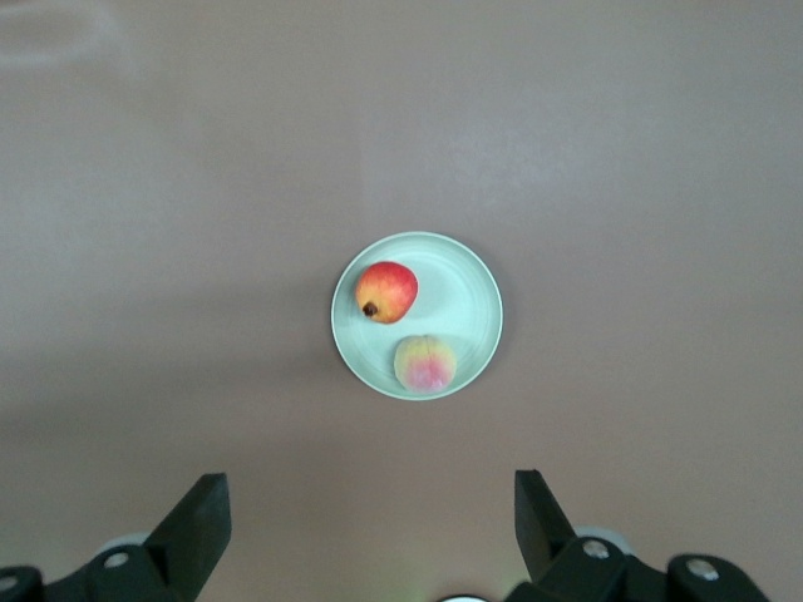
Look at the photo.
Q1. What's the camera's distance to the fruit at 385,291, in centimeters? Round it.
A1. Approximately 57 centimeters.

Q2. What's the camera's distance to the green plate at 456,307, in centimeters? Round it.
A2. Approximately 65 centimeters.

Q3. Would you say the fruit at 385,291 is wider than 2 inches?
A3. yep

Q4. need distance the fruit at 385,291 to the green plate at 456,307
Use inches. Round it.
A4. I get 5 inches.

